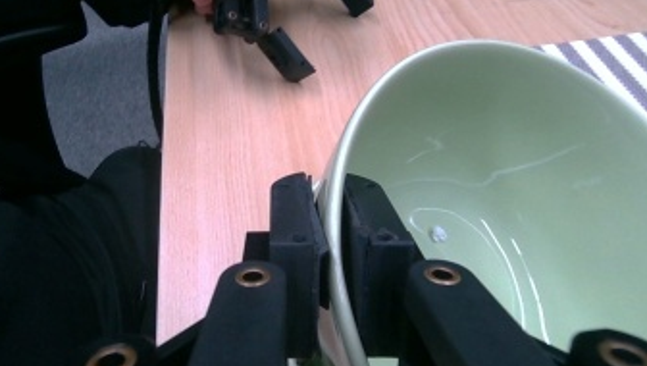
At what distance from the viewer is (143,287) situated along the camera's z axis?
26.6cm

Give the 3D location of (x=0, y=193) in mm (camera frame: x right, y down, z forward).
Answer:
(-254, 8, 308)

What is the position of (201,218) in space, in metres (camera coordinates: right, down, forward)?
(-0.071, 0.021, 0.239)

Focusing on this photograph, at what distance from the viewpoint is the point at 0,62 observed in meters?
0.336

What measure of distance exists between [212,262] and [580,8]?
358mm

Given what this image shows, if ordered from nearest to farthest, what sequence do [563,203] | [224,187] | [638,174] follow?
1. [638,174]
2. [563,203]
3. [224,187]

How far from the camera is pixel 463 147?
15.0cm

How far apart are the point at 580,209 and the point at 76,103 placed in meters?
1.388

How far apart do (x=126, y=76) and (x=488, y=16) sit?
1.232 m

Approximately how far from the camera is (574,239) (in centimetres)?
14.3

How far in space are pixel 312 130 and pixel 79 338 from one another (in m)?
0.190

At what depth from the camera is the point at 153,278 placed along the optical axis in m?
0.267

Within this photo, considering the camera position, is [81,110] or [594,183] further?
[81,110]

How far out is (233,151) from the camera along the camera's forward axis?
26.9 centimetres

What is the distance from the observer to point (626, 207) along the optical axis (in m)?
0.124

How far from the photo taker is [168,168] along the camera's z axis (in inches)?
10.24

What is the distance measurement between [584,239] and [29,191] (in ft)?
1.269

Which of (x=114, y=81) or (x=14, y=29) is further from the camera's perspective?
(x=114, y=81)

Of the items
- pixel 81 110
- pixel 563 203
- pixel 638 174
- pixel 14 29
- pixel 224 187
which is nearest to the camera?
pixel 638 174

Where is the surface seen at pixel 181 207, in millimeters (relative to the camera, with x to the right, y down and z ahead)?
(-84, 14, 244)

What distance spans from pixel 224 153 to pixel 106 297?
119 mm

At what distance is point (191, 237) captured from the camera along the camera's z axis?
232mm

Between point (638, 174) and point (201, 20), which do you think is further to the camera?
point (201, 20)
